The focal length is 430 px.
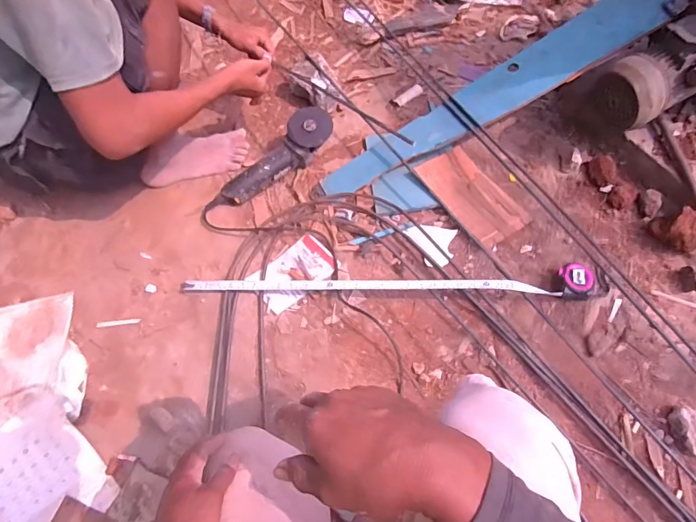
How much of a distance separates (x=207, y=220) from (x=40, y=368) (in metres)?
0.412

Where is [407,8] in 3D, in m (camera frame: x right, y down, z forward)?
(0.178, -0.699, 1.230)

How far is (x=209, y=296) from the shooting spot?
2.992 ft

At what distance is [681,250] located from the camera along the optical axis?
2.574 ft

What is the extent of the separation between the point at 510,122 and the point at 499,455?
905 millimetres

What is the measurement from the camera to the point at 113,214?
1043 millimetres

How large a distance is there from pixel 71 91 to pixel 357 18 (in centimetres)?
80.3

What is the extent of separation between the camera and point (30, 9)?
631 millimetres

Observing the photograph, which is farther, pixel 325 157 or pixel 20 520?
pixel 325 157

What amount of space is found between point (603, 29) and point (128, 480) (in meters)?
1.243

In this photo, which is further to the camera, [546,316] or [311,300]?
[311,300]

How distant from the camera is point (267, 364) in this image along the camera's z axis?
82.8cm

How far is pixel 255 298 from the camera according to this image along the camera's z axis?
0.887m

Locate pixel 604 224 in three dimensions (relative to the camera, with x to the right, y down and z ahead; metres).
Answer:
(0.547, -0.076, 0.850)

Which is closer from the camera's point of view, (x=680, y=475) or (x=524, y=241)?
(x=680, y=475)

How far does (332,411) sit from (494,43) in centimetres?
115.9

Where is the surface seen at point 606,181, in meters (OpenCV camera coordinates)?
(0.562, -0.170, 0.874)

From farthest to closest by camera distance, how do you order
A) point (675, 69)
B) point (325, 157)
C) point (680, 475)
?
point (325, 157) → point (675, 69) → point (680, 475)

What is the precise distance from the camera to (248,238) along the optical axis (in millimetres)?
962

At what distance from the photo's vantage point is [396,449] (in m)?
0.253

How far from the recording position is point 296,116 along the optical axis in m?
0.991

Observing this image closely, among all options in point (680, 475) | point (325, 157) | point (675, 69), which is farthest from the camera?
point (325, 157)

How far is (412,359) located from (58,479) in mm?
642
